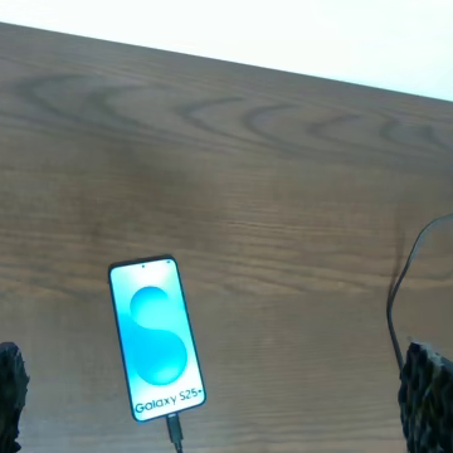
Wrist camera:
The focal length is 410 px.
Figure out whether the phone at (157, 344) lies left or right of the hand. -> Left.
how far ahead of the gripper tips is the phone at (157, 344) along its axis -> 25.6 cm.
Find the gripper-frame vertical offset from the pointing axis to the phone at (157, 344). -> Down: 22.3 cm.
